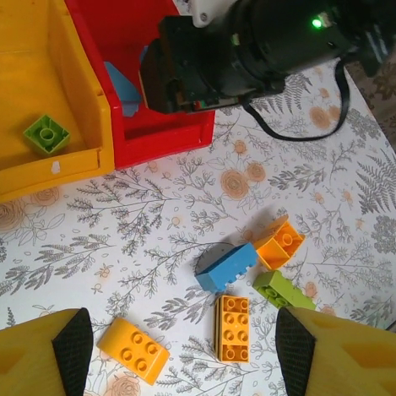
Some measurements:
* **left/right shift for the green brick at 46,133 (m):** left by 0.131
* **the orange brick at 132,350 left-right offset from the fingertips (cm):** left by 4.2
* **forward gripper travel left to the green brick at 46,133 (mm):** 249
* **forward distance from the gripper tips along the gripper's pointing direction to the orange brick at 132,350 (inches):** 5.3
